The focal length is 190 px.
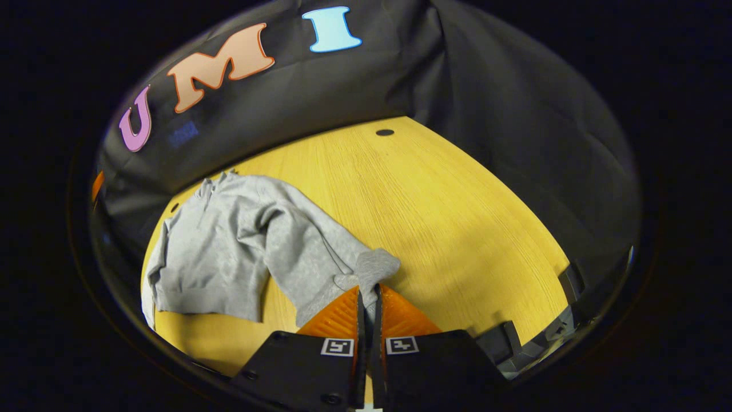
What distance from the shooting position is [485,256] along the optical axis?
0.216 meters

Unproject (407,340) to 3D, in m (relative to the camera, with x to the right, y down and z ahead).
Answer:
(0.018, 0.066, 0.061)

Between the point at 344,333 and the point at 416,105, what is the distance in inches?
29.84

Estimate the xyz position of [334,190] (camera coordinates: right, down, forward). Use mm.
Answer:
(-63, -45, 357)

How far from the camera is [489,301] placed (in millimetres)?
170

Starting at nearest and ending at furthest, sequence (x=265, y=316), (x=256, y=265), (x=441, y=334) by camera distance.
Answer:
(x=441, y=334)
(x=265, y=316)
(x=256, y=265)

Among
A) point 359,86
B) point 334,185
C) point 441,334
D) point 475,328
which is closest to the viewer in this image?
point 441,334

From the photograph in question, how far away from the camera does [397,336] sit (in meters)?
0.070

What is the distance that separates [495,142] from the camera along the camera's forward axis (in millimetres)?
495

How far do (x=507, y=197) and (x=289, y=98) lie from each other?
0.664 m

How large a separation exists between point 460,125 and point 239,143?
33.02 inches

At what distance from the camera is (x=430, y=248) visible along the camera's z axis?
0.796 feet

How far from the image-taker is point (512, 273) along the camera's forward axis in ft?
0.610

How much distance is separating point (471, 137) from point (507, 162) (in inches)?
7.34

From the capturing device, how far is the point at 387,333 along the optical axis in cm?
7.4

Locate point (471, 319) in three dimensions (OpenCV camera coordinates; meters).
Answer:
(0.129, 0.152, 0.160)

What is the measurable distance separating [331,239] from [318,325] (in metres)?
0.174

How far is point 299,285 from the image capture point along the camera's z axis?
20.7 cm

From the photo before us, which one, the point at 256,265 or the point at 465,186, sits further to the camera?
the point at 465,186

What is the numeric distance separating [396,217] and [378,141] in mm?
307

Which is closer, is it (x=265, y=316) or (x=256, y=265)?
(x=265, y=316)

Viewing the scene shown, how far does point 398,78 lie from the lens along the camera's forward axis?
481mm

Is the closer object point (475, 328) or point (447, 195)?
point (475, 328)
